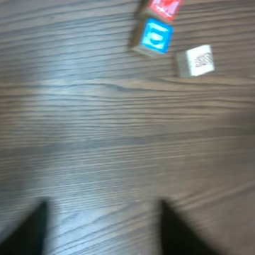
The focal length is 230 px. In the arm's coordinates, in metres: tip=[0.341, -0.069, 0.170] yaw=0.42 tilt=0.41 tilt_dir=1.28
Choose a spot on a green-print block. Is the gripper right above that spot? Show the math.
Green-print block: pixel (197, 60)
Spot straight below the gripper: (57, 134)
Offset right in the image: about 0.159 m
Offset up in the image: about 0.087 m
Image right, in the arm's axes = (cos(yaw), sin(yaw)) = (cos(0.42), sin(0.42)) = (0.913, 0.408)
Image up, in the arm's axes = (-sin(yaw), cos(yaw)) = (-0.408, 0.913)
Move = offset right * image right + offset up * image up = 0.159 * (0.913, 0.408) + 0.087 * (-0.408, 0.913) = (0.110, 0.144) m
Goal = tip + move = (0.341, -0.069) + (0.110, 0.144) = (0.451, 0.075) m
Distance to move = sqrt(0.110^2 + 0.144^2) = 0.181 m
Lined up (within 0.02 m)? 0.181 >= 0.02, so no
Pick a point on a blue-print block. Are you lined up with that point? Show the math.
Blue-print block: pixel (154, 37)
Spot straight below the gripper: (57, 134)
Offset right in the image: about 0.102 m
Offset up in the image: about 0.108 m
Image right, in the arm's axes = (cos(yaw), sin(yaw)) = (cos(0.42), sin(0.42)) = (0.913, 0.408)
Image up, in the arm's axes = (-sin(yaw), cos(yaw)) = (-0.408, 0.913)
Move = offset right * image right + offset up * image up = 0.102 * (0.913, 0.408) + 0.108 * (-0.408, 0.913) = (0.049, 0.140) m
Goal = tip + move = (0.341, -0.069) + (0.049, 0.140) = (0.390, 0.071) m
Distance to move = sqrt(0.049^2 + 0.140^2) = 0.148 m
Lined up (within 0.02 m)? 0.148 >= 0.02, so no
